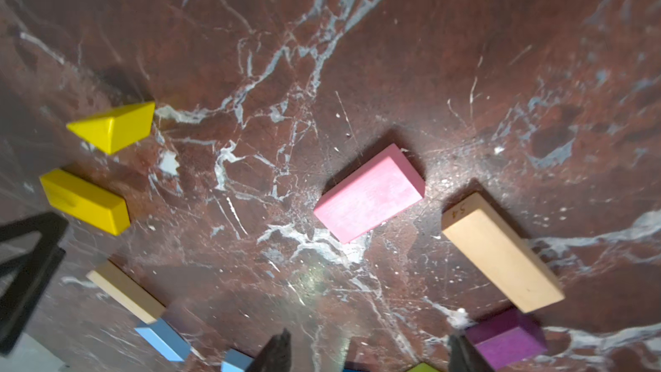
the pink block at pixel (385, 185) width ... 3 cm
approx. length of the pink block at pixel (385, 185) ... 6 cm
spatial distance the pink block at pixel (385, 185) to the yellow block at pixel (77, 197) ... 26 cm
